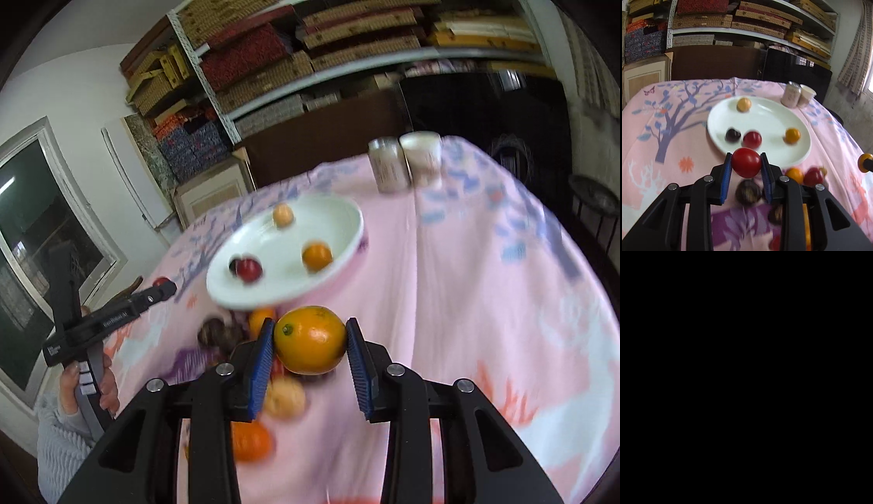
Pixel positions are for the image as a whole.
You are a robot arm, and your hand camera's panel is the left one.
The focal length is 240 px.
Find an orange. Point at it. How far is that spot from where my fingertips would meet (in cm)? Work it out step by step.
Where the fingertips would meet: at (313, 330), depth ~ 12.9 cm
Orange: at (310, 340), depth ~ 10.8 cm
Forward = object depth - fingertip depth = 10.8 - 12.9 = -2.1 cm
Right of the fingertips ~ -0.2 cm
Down from the fingertips ~ -0.1 cm
Distance = sqrt(forward**2 + right**2 + down**2) = sqrt((-2.1)**2 + (-0.2)**2 + (-0.1)**2) = 2.1 cm
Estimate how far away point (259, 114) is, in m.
1.081
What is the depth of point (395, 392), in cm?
7.0
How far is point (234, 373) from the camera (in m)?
0.077
